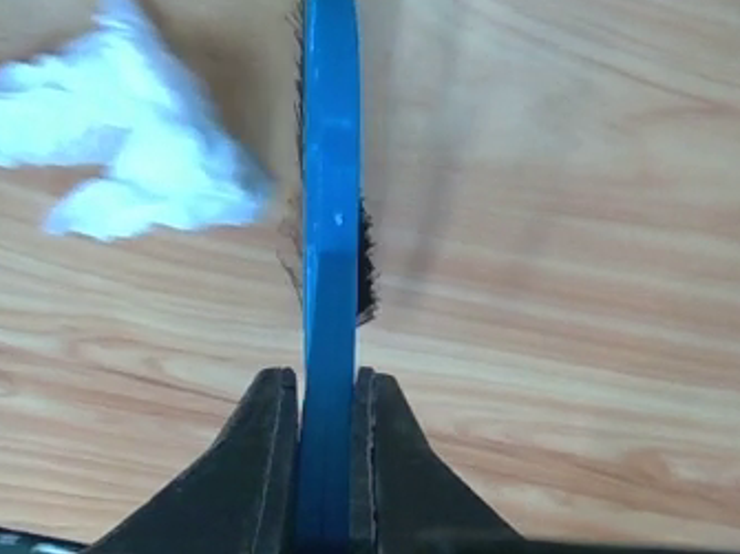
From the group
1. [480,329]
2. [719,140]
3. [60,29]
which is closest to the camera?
[60,29]

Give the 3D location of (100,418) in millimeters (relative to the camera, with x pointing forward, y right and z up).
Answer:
(289, -84, -44)

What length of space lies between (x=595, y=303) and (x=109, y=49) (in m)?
0.152

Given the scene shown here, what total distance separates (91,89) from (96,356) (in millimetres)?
82

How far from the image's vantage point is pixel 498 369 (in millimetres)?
287

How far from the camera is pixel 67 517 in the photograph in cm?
30.5

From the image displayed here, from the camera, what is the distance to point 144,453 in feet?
0.968

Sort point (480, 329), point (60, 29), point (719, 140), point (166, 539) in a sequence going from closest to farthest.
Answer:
1. point (166, 539)
2. point (60, 29)
3. point (719, 140)
4. point (480, 329)

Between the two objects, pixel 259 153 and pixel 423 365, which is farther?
pixel 423 365

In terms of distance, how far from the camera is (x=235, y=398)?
0.945ft

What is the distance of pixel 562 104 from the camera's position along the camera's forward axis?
0.831 ft

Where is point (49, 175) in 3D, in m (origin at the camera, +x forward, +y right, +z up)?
(0.255, -0.088, 0.028)

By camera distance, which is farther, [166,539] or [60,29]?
[60,29]

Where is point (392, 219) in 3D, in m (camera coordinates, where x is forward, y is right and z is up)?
(0.265, 0.006, 0.016)

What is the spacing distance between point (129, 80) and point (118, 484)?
0.435 ft

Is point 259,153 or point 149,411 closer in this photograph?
point 259,153

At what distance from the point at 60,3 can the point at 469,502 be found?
0.192 meters

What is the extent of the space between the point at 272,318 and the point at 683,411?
0.426ft

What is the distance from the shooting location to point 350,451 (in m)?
0.105

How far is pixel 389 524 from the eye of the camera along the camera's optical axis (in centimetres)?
8.5

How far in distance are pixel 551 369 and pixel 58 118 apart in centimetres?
15.9

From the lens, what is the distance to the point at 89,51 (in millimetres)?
240

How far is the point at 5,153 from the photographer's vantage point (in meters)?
0.251
